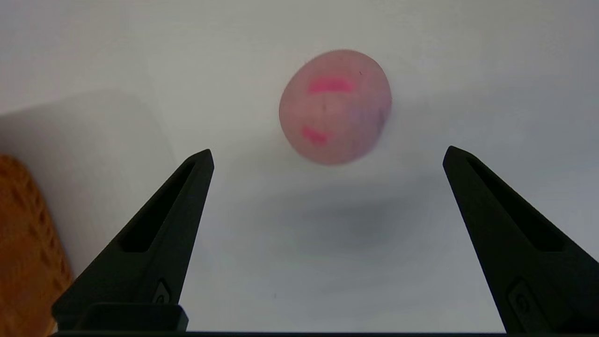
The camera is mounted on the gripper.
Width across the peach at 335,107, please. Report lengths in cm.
Roughly 7.5 centimetres

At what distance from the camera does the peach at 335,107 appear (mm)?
Roughly 209 millimetres

